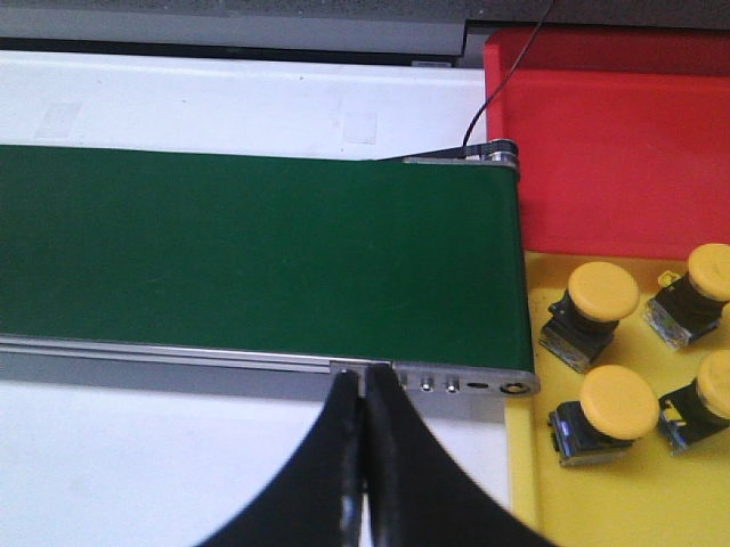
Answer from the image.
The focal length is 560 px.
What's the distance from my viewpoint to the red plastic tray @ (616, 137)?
48.9 cm
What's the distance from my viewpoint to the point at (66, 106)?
53.9 cm
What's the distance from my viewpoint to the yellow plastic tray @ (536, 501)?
31.0 cm
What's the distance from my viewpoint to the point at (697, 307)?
34.4 cm
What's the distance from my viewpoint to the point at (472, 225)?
35.4 cm
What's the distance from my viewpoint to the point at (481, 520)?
6.4 cm
